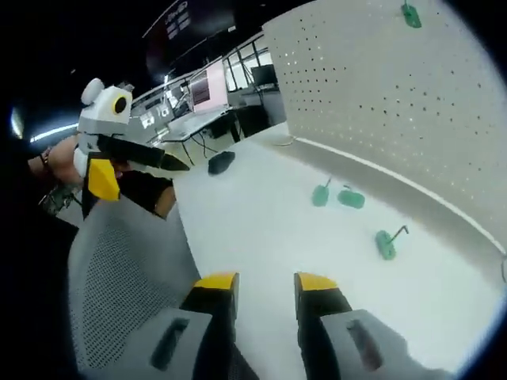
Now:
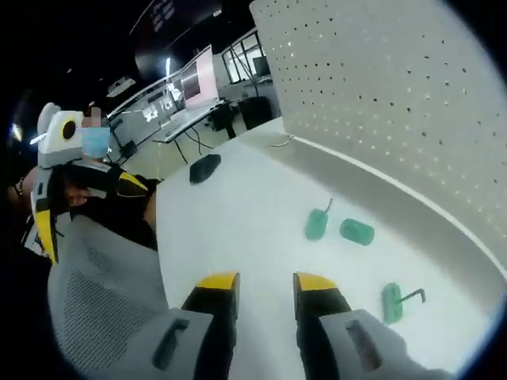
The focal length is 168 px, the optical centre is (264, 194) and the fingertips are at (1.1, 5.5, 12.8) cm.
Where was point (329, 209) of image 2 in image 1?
[328, 184]
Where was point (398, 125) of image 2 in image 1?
[388, 127]
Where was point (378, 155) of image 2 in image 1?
[372, 151]
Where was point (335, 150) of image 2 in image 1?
[334, 148]
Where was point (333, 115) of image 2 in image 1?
[330, 119]
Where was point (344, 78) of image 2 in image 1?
[340, 87]
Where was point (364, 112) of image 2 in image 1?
[358, 116]
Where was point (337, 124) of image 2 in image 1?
[335, 127]
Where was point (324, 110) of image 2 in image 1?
[322, 115]
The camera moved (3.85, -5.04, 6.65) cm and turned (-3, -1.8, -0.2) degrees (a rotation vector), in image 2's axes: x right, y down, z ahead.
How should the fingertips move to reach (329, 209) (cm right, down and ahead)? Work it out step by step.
Same point in image 1: (328, 184)
Lens distortion: small
Corrected for the turn = (328, 184) rotated by (3, 1.8, 0.2) degrees = (334, 175)
Disparity in y = 175 - 209 = -34 px
Pixels from centre = 175 - 194 = -19 px
Depth = (focal length * move down - pixels from centre * move ahead) / disparity = (168 * (-5.04) - (-19) * 6.65) / (-34) = (-846.72 - (-126.35)) / (-34) = -720.37 / (-34) = 21.2 cm
Right of the camera: about 8.7 cm
Down from the camera: about 2.0 cm
From the fingertips = (right, down, depth) - fingertips = (8.7, 2.0, 21.2) - (1.1, 5.5, 12.8) = (7.6, -3.5, 8.4) cm
Is that point where the fingertips would close? no
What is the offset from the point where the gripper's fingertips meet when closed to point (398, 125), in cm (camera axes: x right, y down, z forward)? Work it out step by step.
Same point in image 1: (388, 127)
Lens distortion: too large to triangulate
Estimated depth: about 15.5 cm
Right of the camera: about 17.9 cm
Down from the camera: about -9.2 cm
From the fingertips = (right, down, depth) - fingertips = (17.9, -9.2, 15.5) - (1.1, 5.5, 12.8) = (16.8, -14.7, 2.7) cm
Is that point where the fingertips would close? no
